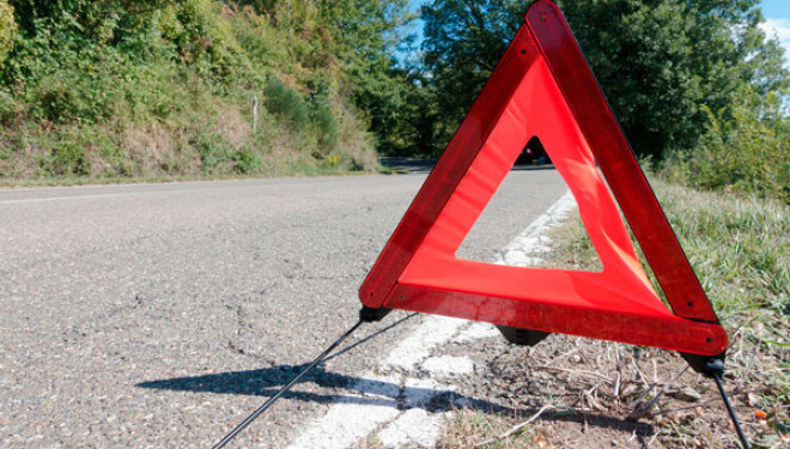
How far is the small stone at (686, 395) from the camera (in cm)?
140.7
